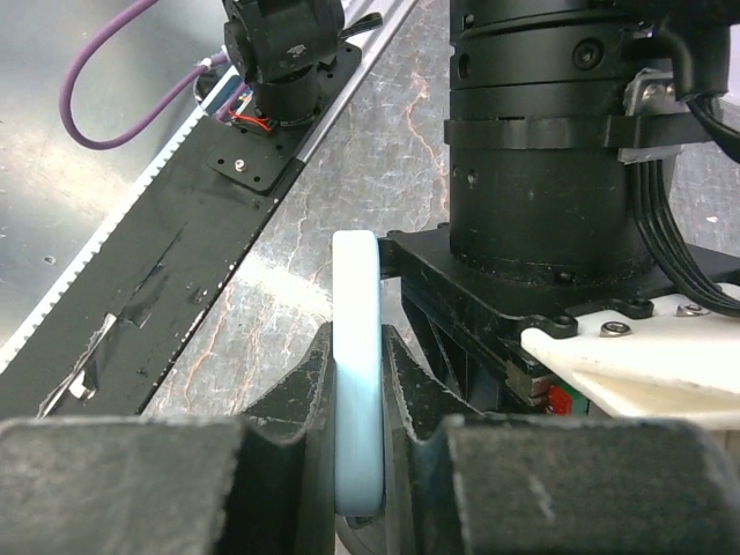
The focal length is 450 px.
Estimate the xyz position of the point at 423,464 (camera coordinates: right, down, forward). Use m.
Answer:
(0.006, 0.018, 0.044)

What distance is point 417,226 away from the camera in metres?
0.422

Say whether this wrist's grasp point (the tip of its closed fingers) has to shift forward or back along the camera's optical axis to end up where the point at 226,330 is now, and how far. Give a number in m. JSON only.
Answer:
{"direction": "forward", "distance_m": 0.235}

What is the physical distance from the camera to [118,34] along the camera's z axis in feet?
1.604

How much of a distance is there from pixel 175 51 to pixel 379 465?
0.522m

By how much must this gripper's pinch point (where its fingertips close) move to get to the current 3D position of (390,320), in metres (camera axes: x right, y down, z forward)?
(0.021, 0.016, 0.242)

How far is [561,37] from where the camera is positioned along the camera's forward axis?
3.60 inches

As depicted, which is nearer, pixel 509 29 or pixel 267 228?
pixel 509 29

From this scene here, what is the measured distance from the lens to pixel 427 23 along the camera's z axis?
0.510 m

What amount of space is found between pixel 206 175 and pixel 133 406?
0.215 meters

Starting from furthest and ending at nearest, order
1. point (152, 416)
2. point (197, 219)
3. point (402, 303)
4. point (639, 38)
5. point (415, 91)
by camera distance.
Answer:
point (415, 91) > point (197, 219) > point (152, 416) > point (402, 303) > point (639, 38)

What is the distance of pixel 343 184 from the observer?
435 mm

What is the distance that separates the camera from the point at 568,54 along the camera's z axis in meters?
0.092

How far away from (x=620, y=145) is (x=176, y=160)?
1.388 feet

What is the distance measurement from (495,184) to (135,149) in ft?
1.412

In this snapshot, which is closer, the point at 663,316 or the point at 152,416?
the point at 663,316

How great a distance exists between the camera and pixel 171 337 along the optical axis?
379 millimetres

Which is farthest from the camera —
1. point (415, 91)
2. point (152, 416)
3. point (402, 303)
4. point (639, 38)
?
point (415, 91)

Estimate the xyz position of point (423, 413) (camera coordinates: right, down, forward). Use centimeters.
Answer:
(1.0, 2.4, 8.2)

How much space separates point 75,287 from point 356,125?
0.983ft

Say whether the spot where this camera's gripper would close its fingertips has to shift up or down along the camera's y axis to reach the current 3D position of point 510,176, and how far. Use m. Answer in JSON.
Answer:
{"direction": "up", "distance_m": 0.045}

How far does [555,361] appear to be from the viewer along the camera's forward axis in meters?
0.084

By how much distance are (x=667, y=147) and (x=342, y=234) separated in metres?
0.076

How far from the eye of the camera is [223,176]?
427mm

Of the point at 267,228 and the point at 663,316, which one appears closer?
the point at 663,316

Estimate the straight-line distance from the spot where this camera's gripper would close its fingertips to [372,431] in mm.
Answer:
47

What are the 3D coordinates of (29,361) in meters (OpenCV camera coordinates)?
(-0.276, 0.068, 0.365)
